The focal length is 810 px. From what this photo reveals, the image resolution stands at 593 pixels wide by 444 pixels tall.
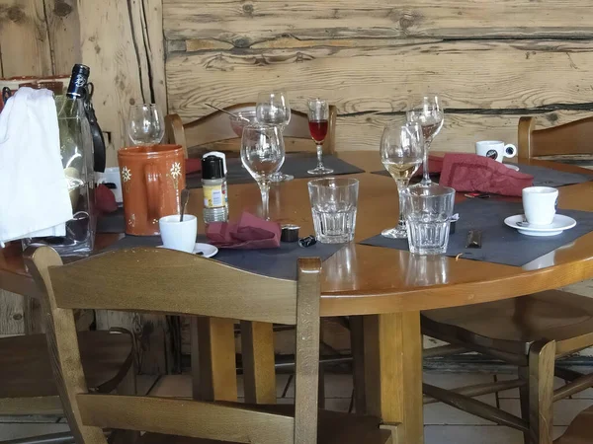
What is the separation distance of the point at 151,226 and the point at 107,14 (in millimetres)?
1430

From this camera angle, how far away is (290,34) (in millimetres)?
2666

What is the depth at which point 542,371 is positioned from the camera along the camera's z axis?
5.67ft

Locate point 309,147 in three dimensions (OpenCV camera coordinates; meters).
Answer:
(0.05, -0.25, 2.77)

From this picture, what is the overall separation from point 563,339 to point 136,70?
165 cm

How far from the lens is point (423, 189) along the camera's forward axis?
1409 mm

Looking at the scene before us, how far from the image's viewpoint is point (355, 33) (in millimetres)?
2645

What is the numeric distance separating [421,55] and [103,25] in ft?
3.45

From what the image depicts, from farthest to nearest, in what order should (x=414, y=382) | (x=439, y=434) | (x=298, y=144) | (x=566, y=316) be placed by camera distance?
(x=298, y=144)
(x=439, y=434)
(x=566, y=316)
(x=414, y=382)

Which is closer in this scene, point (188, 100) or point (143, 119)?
point (143, 119)

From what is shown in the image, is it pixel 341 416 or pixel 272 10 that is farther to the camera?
pixel 272 10

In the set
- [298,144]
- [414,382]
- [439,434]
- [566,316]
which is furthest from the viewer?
[298,144]

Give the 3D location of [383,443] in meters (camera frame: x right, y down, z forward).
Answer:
(0.14, 0.35, 1.29)

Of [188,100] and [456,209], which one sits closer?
[456,209]

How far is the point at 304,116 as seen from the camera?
2.47 m

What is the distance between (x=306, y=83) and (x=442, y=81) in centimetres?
44

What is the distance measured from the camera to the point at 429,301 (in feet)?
3.67

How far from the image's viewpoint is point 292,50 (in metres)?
2.68

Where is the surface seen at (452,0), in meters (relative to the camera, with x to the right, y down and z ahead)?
(0.49, -0.70, 2.59)

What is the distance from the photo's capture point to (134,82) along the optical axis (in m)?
2.73

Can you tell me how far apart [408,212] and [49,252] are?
560 millimetres

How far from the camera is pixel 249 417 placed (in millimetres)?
1023

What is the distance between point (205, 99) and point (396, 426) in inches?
65.3
